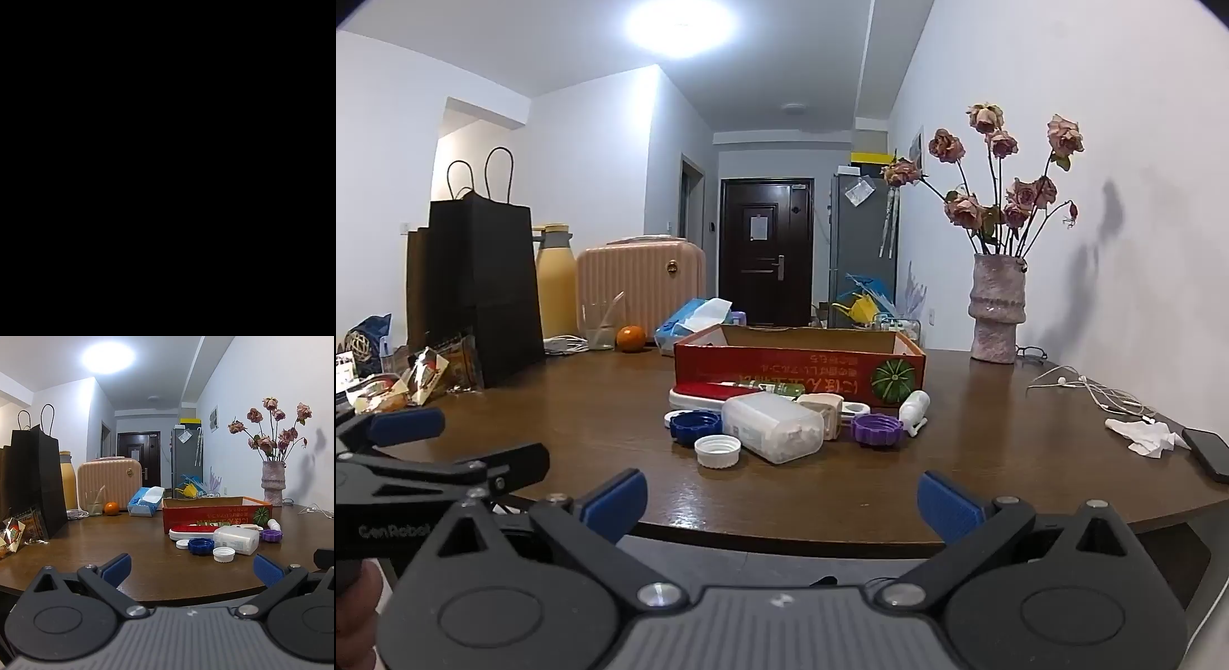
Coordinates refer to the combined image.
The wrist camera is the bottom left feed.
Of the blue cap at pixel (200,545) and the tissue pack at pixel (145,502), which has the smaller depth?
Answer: blue cap
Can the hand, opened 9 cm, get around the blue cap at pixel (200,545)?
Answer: yep
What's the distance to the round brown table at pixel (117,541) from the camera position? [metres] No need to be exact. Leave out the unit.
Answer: 0.44
